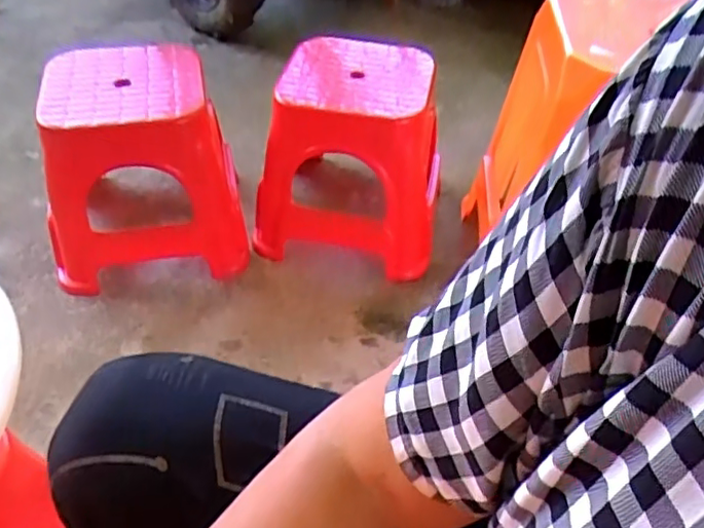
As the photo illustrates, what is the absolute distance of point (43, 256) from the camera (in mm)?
1162

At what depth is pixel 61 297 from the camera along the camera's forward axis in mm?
1127

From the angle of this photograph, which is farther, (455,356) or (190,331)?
(190,331)

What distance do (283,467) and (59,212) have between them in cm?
85.9

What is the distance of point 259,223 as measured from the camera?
46.74 inches

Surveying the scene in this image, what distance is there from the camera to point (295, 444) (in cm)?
36.5

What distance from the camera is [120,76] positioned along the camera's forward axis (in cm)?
102.1

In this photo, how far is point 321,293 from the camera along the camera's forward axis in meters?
1.166

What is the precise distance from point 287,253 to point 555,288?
3.267 ft

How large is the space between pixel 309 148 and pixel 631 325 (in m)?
0.940

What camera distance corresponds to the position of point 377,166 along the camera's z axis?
46.13 inches

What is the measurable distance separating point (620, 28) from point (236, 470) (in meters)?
0.852

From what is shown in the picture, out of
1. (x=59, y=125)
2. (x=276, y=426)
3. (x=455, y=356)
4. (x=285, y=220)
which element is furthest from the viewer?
(x=285, y=220)

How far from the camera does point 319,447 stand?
0.348 metres

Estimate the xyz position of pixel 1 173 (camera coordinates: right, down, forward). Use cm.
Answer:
(-74.1, -19.2, 137.2)

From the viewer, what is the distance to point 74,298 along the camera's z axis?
111.5cm

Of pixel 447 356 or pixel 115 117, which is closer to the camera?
pixel 447 356

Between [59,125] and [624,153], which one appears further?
[59,125]

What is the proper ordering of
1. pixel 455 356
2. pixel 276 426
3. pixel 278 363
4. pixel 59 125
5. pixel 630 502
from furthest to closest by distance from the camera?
pixel 278 363 → pixel 59 125 → pixel 276 426 → pixel 455 356 → pixel 630 502

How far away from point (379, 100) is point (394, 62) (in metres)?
0.170

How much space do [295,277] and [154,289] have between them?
0.250 metres

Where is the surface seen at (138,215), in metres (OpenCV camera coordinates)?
(-0.437, -0.100, 1.327)

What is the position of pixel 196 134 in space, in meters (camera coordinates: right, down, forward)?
(-0.243, -0.204, 1.017)
